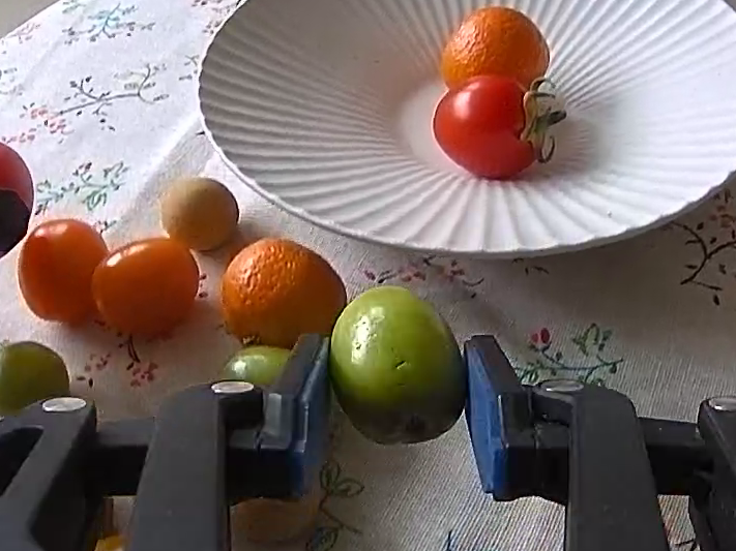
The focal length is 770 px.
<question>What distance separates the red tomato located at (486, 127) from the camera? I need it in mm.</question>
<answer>251 millimetres.</answer>
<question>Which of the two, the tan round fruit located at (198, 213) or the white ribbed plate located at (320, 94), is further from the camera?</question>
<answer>The white ribbed plate.</answer>
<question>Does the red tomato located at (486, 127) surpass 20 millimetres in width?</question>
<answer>Yes.</answer>
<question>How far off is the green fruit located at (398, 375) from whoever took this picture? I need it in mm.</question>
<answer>127 millimetres.</answer>
